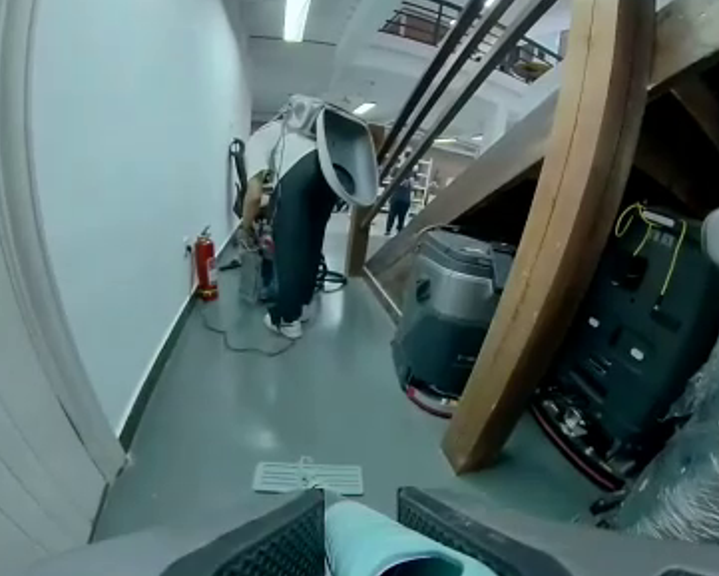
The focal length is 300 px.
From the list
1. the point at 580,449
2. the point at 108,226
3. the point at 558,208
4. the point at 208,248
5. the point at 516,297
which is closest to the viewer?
the point at 558,208

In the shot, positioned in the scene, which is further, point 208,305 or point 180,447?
point 208,305

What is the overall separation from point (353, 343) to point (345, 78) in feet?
13.820

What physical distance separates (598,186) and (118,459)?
1.814 m

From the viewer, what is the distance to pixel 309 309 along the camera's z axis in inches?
92.13

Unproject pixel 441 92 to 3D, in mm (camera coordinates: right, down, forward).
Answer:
(453, -1119, 1591)

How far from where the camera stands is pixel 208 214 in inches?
102.52

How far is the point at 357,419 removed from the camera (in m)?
1.347

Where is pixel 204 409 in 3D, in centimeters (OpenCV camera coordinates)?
(-75.1, 56.1, 126.4)

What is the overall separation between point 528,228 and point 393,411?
104.7 cm

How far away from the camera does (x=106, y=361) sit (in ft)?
3.100

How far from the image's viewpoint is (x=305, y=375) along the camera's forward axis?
161.5cm

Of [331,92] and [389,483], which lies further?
[331,92]

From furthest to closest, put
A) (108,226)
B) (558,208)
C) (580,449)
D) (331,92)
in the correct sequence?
(331,92), (580,449), (108,226), (558,208)

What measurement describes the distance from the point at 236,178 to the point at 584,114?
3.946 m

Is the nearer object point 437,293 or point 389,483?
point 389,483

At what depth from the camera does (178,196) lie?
1.819 meters

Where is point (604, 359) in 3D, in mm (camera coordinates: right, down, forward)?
(1147, 290, 1154)

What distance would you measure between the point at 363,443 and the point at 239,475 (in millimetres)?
545

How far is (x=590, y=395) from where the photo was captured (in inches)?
46.95

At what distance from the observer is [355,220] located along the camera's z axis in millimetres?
3091

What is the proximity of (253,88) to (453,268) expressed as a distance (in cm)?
461.2

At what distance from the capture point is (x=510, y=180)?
1.187m
